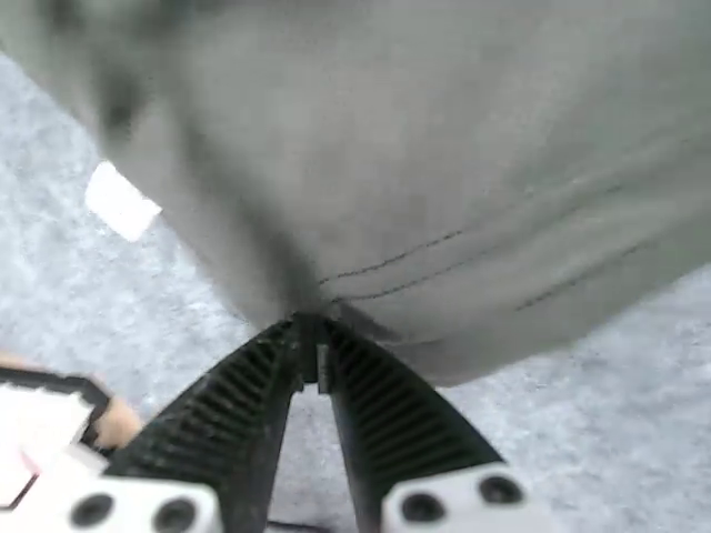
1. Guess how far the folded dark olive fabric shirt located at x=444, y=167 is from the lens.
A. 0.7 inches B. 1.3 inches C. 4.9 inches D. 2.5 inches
C. 4.9 inches
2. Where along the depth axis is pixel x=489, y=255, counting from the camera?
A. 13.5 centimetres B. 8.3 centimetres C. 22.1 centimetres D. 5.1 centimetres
A. 13.5 centimetres
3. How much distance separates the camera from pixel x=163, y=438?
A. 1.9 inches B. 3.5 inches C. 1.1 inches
B. 3.5 inches
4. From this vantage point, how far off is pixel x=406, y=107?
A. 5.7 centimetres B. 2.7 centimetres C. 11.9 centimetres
C. 11.9 centimetres
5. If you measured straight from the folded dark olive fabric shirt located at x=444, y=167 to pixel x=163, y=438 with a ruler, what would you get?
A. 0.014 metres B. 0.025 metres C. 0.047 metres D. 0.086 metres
D. 0.086 metres
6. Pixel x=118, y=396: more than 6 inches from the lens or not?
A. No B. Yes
B. Yes
